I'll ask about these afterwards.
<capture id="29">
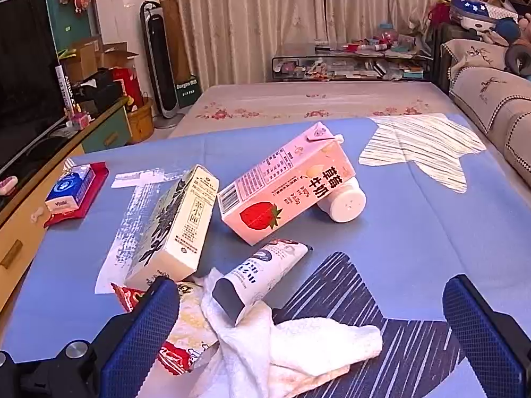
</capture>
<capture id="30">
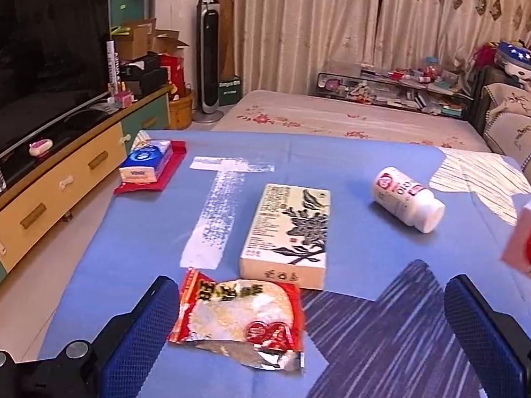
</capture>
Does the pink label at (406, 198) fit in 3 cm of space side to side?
no
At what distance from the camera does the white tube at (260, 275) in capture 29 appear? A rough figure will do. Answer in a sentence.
The white tube at (260, 275) in capture 29 sits about 21 cm away.
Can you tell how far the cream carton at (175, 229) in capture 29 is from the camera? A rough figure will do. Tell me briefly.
24 cm or so.
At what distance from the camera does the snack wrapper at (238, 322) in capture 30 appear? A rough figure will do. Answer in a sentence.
It's roughly 23 cm from the lens.
